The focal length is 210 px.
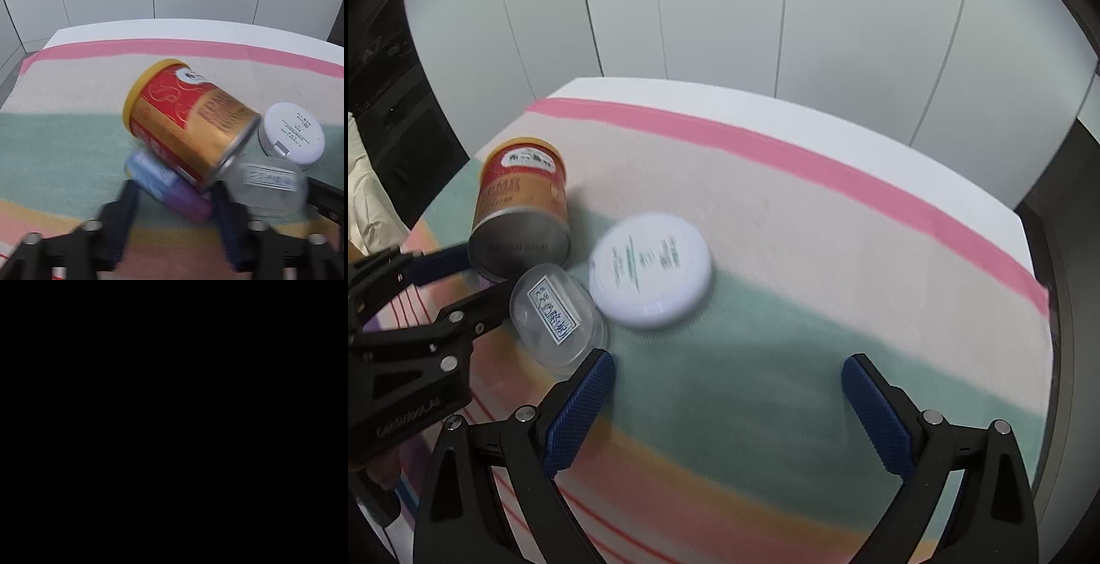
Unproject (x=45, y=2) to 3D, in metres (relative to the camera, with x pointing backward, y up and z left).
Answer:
(-0.759, 0.716, 0.671)

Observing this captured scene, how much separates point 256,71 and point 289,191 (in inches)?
5.19

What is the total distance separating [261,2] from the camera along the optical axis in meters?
0.713

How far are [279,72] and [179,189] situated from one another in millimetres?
172

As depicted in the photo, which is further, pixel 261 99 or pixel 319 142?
pixel 261 99

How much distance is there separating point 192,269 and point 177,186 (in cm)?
5.1

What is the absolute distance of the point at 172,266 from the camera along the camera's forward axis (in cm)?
10.4

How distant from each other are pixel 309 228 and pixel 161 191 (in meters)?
0.106

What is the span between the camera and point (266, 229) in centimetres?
7.4

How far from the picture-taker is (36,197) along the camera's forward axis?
121 mm

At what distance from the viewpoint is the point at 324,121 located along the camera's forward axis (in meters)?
0.158

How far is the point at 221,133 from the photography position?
0.090 m

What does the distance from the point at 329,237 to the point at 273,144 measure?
8.4 centimetres

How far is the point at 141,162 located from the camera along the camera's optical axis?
0.119 meters

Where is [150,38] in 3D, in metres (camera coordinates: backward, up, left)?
(-0.223, 0.120, 0.025)

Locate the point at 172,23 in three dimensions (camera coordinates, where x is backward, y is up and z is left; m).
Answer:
(-0.246, 0.155, -0.001)

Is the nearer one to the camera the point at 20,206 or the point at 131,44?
the point at 20,206

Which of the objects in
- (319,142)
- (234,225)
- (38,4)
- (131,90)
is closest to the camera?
(234,225)

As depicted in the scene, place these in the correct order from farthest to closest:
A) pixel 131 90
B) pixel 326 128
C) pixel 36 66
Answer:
pixel 36 66 → pixel 326 128 → pixel 131 90

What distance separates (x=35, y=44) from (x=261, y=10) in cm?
129.0

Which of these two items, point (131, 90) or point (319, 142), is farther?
point (319, 142)

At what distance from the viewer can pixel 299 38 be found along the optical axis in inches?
9.55

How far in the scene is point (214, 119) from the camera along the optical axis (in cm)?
9.2
